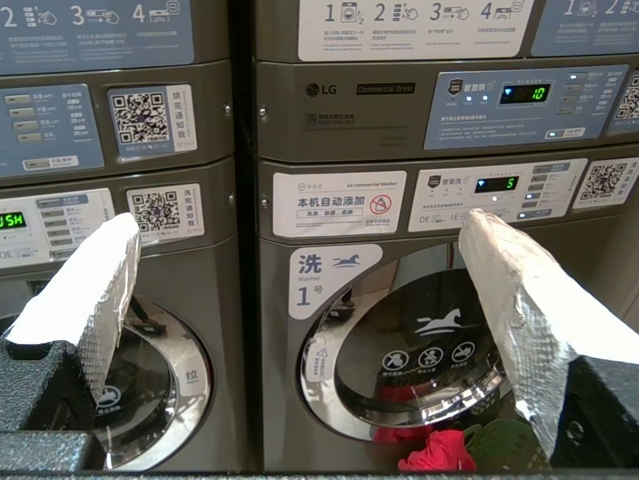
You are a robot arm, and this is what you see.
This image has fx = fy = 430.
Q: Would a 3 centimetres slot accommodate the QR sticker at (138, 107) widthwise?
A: No
